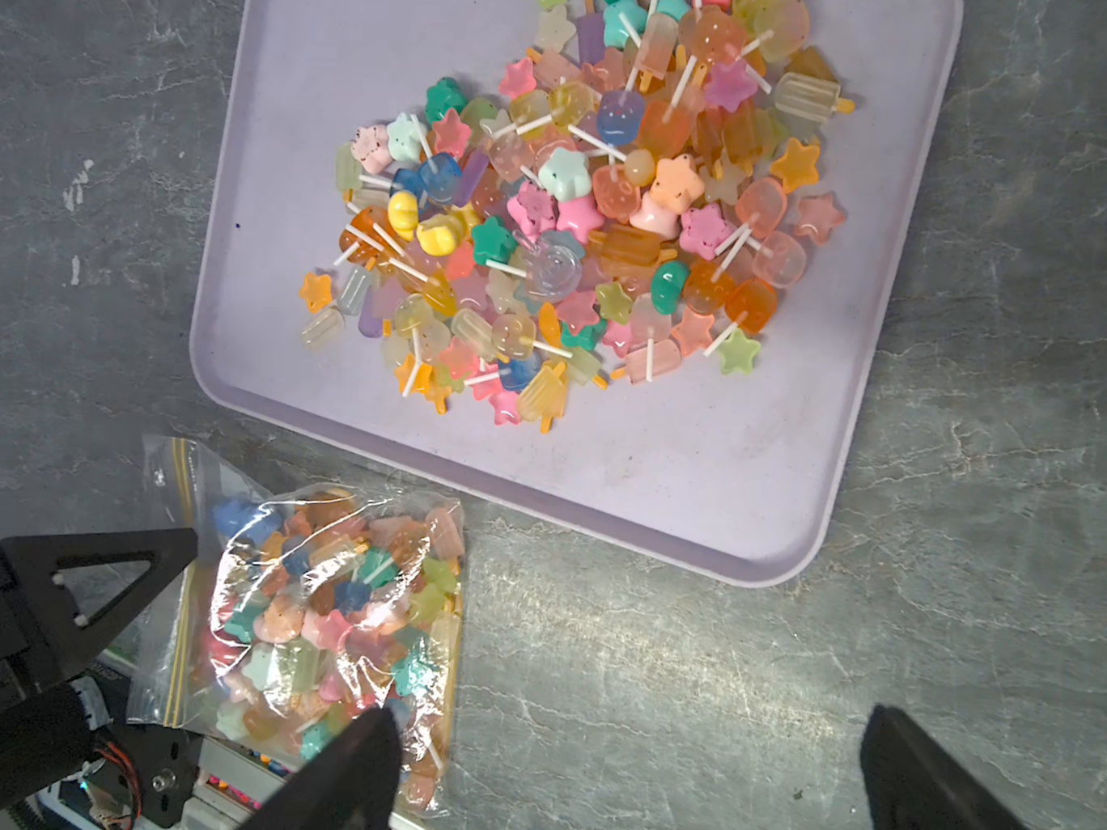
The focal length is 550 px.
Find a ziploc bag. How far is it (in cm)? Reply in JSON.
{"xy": [306, 628], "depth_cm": 32.0}
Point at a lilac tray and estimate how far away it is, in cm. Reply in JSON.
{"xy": [694, 470], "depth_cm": 26.7}
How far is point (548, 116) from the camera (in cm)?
27.5
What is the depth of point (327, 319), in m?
0.319
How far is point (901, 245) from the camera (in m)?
0.234
